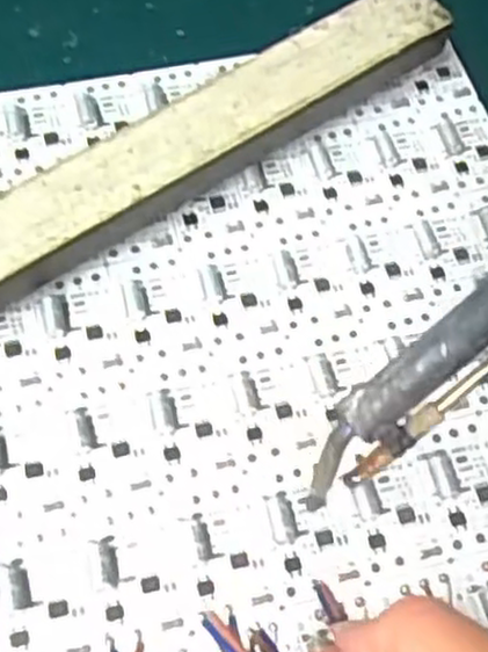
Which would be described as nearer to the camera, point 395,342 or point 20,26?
point 395,342

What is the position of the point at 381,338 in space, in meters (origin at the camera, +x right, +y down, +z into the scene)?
(0.045, 0.004, 0.277)

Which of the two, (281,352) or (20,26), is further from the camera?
(20,26)

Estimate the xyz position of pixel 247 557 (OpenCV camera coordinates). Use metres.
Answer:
(0.001, 0.066, 0.243)

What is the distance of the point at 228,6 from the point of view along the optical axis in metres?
0.340

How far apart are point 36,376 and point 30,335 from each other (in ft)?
0.047

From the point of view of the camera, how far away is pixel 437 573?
9.64 inches

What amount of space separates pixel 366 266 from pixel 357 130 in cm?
6.1

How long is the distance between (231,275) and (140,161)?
0.048 metres

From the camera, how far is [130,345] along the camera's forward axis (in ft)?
0.886

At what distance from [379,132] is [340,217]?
1.67 inches

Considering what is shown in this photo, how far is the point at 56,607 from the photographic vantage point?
9.15 inches

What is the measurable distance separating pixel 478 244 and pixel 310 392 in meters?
0.083

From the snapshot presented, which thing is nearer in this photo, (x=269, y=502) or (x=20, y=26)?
(x=269, y=502)

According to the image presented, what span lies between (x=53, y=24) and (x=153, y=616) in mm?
225

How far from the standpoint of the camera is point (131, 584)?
0.237 meters

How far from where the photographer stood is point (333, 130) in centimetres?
31.6

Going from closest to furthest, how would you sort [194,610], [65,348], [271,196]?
[194,610]
[65,348]
[271,196]

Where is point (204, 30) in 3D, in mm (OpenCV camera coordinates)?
(-16, -117, 335)

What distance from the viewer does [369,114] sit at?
1.052 feet

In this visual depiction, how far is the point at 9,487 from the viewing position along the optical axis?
0.806 feet

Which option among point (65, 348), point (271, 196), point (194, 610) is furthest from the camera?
point (271, 196)

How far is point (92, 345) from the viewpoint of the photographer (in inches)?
10.60
